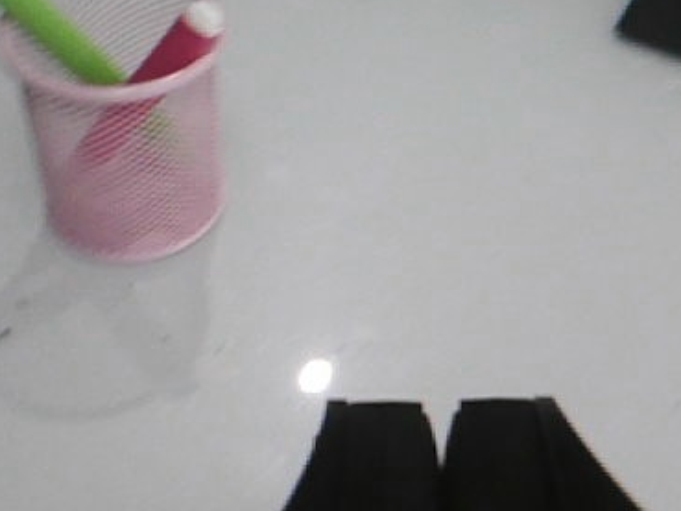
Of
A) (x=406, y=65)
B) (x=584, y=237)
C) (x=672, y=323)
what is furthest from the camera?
(x=406, y=65)

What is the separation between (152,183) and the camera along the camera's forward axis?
398mm

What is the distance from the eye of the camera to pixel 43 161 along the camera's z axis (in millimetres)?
402

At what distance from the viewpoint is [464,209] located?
18.22 inches

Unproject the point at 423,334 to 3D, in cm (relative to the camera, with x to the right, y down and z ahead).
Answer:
(3.7, 3.6, 40.9)

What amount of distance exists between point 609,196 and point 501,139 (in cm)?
6.9

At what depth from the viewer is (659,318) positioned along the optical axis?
1.382 ft

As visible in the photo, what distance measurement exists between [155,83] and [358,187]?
5.50 inches

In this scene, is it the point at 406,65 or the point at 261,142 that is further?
the point at 406,65

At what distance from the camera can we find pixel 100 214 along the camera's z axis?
0.410 meters

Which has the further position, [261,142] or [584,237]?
[261,142]

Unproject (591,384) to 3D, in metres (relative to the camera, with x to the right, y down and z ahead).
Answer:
(0.110, 0.057, 0.394)

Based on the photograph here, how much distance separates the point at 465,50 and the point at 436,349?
230 mm

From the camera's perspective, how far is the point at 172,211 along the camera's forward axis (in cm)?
41.6

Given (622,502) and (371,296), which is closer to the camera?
(622,502)

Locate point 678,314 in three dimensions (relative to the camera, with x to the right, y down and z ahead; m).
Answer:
(0.161, 0.028, 0.424)

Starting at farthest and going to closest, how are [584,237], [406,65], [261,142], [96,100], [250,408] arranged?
[406,65] → [261,142] → [584,237] → [250,408] → [96,100]

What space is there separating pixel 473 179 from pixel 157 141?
175 mm

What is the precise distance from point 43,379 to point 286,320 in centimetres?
10.1

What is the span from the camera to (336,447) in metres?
0.105

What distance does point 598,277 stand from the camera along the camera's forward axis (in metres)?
0.437

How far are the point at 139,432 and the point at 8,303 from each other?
90mm

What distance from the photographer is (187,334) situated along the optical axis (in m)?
0.404
